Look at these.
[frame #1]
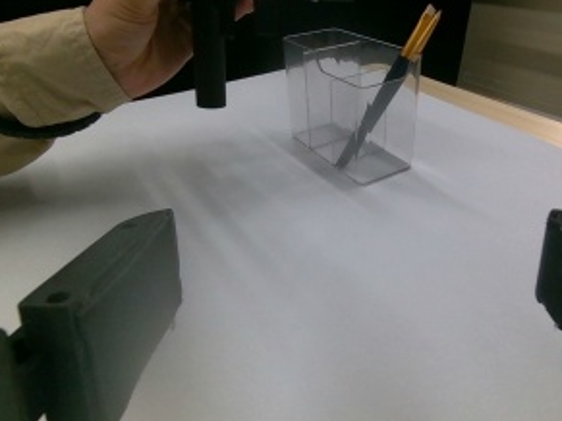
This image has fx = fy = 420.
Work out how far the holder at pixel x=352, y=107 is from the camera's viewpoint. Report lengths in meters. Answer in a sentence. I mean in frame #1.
The holder at pixel x=352, y=107 has a depth from the camera of 0.315 metres.
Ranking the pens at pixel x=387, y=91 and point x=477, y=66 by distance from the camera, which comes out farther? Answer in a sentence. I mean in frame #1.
Between the pens at pixel x=387, y=91 and point x=477, y=66, the object deeper in the scene is point x=477, y=66.
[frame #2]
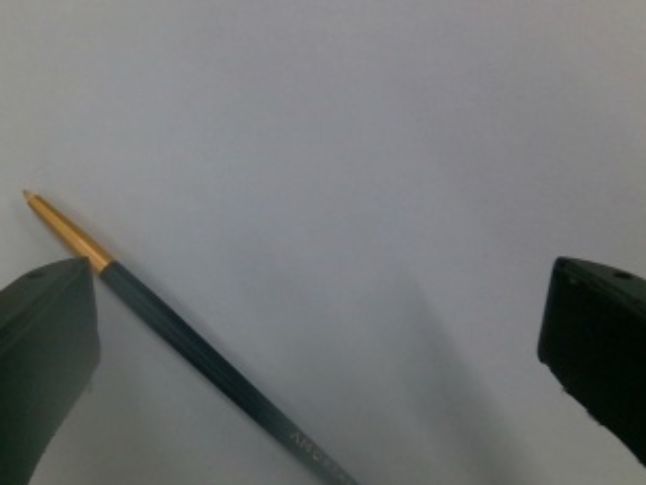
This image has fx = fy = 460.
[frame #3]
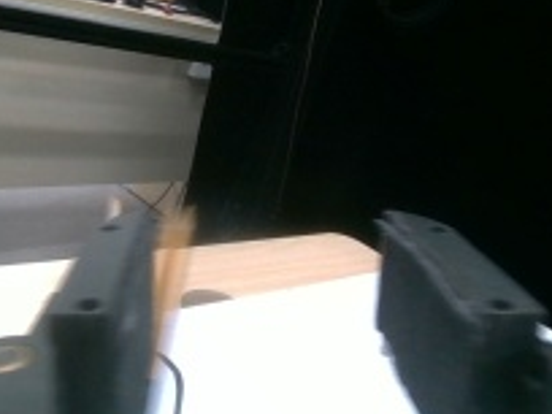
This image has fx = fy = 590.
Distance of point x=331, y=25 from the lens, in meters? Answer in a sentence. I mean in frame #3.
The range from the camera to point x=331, y=25 is 1.377 metres.
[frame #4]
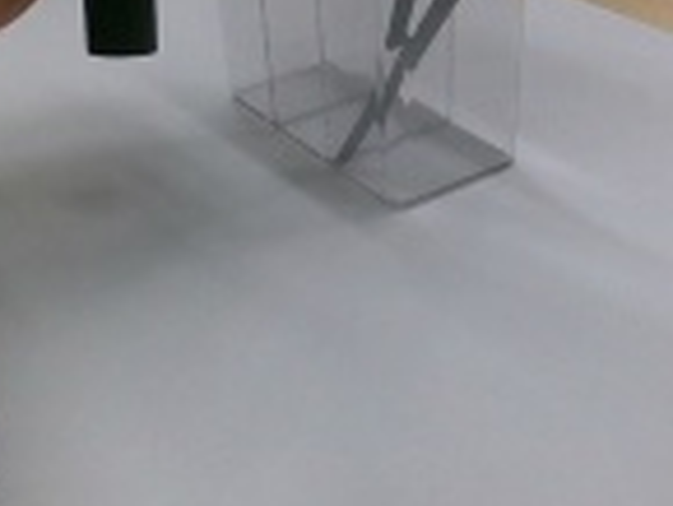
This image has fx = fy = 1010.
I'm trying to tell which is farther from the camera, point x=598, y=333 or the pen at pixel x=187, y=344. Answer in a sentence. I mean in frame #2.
Of the two, point x=598, y=333 and the pen at pixel x=187, y=344, the farther is the pen at pixel x=187, y=344.
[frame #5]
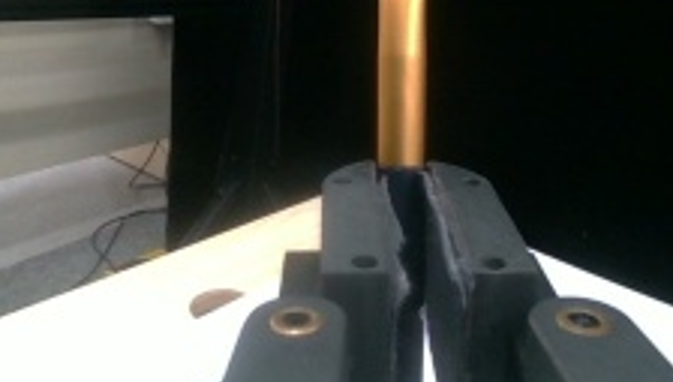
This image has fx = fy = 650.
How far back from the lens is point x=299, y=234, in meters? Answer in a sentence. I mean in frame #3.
Point x=299, y=234 is at a depth of 1.604 metres.
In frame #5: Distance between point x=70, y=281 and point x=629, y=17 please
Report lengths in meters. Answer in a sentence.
The distance of point x=70, y=281 from point x=629, y=17 is about 1.430 metres.
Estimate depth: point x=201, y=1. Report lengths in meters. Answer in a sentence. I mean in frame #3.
Point x=201, y=1 has a depth from the camera of 2.045 metres.
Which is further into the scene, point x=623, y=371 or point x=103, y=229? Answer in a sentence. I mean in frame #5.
Measured from the camera, the farther of point x=623, y=371 and point x=103, y=229 is point x=103, y=229.
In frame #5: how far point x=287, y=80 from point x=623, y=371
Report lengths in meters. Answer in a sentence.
The straight-line distance between point x=287, y=80 and point x=623, y=371 is 1.519 metres.
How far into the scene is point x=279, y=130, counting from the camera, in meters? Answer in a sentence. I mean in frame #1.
The distance between the lens and point x=279, y=130 is 0.455 metres.
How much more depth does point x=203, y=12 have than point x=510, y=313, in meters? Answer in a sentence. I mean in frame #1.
Point x=203, y=12 is farther from the camera than point x=510, y=313 by 0.072 metres.
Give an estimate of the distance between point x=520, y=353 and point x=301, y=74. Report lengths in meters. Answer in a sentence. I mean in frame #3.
Point x=301, y=74 lies at a distance from point x=520, y=353 of about 1.372 metres.
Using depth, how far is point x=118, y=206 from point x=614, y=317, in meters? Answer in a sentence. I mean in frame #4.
A string stretched from point x=118, y=206 to point x=614, y=317 would measure 0.181 metres.
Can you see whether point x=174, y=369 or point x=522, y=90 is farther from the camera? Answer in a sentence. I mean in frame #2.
Of point x=174, y=369 and point x=522, y=90, the more distant from the viewpoint is point x=522, y=90.
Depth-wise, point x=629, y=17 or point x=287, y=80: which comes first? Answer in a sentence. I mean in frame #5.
Weighing point x=629, y=17 against point x=287, y=80 for camera distance, the nearer is point x=629, y=17.
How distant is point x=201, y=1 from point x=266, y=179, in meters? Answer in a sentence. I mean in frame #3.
The Euclidean distance from point x=266, y=179 to point x=201, y=1 measures 0.876 metres.
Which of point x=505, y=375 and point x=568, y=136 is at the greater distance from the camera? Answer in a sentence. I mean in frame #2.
Comparing point x=505, y=375 with point x=568, y=136, the object at greater depth is point x=568, y=136.
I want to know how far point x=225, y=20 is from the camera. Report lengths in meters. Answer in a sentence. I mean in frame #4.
From where the picture was taken, point x=225, y=20 is about 0.414 metres away.
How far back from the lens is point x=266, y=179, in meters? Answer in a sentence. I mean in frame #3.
The distance from the camera to point x=266, y=179 is 1.505 metres.
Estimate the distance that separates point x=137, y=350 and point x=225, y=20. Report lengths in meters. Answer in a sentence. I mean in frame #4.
From point x=137, y=350 to point x=225, y=20 it is 0.170 metres.
